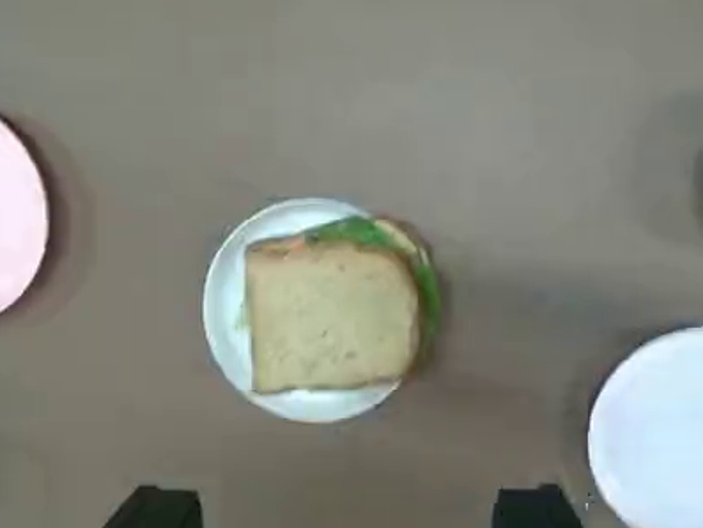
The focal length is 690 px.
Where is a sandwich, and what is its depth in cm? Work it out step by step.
Pixel: (344, 293)
Endpoints: (246, 313), (439, 295)
Apparent span = sqrt((439 - 246)^2 + (313 - 295)^2) = 194 px
True span: about 14.8 cm
Depth = focal length * true span / apparent span = 690 * 14.8 / 194 = 52.6 cm
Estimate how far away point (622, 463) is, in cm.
56.2
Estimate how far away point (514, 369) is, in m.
0.571
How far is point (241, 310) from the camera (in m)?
0.580
